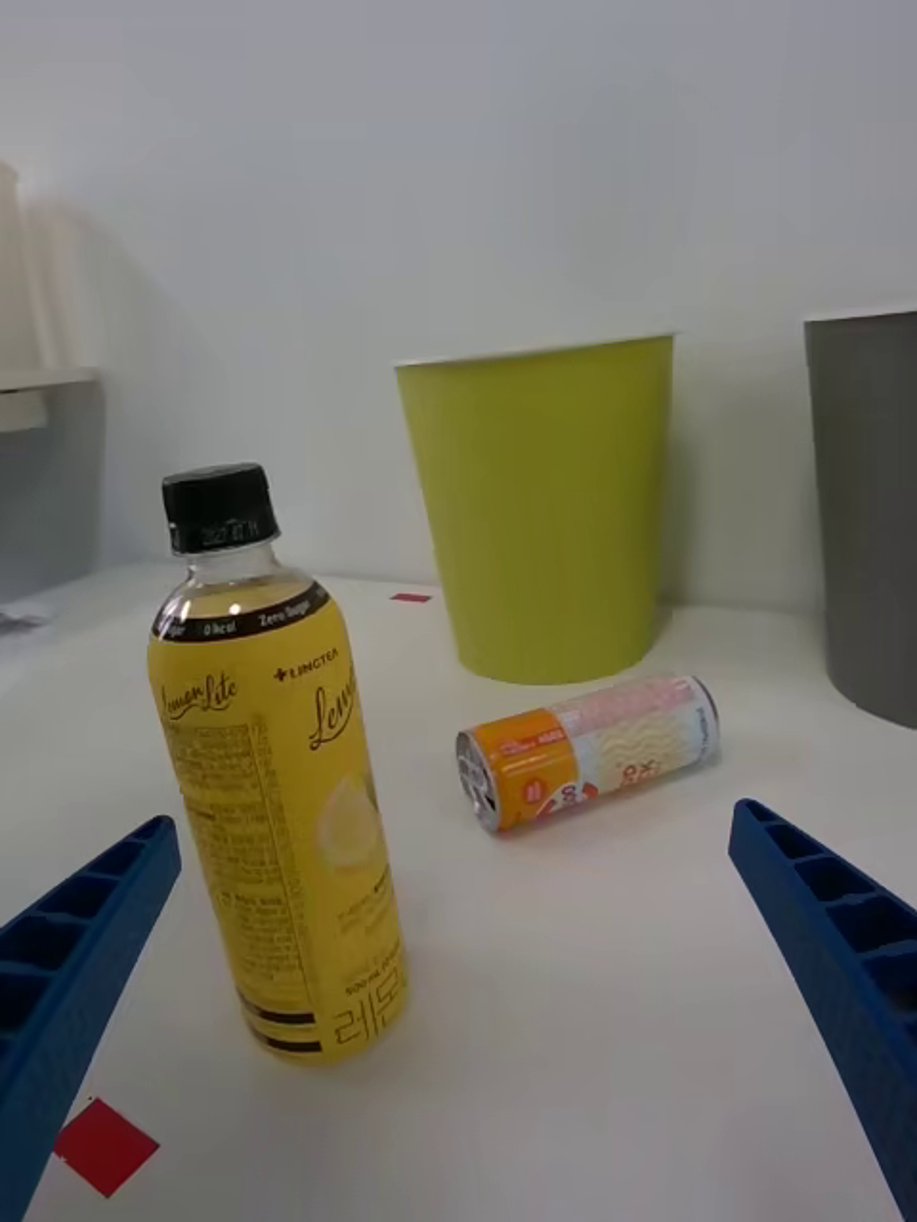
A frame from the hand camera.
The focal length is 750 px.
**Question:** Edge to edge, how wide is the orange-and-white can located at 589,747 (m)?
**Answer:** around 0.051 metres

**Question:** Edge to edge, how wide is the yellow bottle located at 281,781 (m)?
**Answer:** around 0.058 metres

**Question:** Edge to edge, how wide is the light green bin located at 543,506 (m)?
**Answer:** around 0.166 metres

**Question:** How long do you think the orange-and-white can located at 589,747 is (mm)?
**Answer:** around 140 millimetres

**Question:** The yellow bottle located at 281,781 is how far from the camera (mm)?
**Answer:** around 225 millimetres

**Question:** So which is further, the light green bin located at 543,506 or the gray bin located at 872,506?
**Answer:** the light green bin

